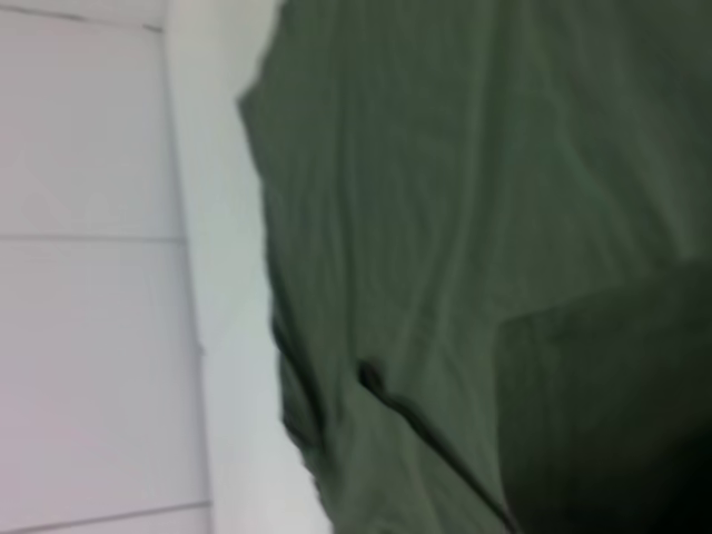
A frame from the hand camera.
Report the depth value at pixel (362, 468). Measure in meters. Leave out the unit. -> 0.445
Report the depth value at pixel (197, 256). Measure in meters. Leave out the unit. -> 0.950
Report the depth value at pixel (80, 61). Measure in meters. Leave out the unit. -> 1.044
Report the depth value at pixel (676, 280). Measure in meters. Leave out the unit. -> 0.234
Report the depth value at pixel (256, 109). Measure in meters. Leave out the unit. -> 0.668
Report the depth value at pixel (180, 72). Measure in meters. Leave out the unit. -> 1.020
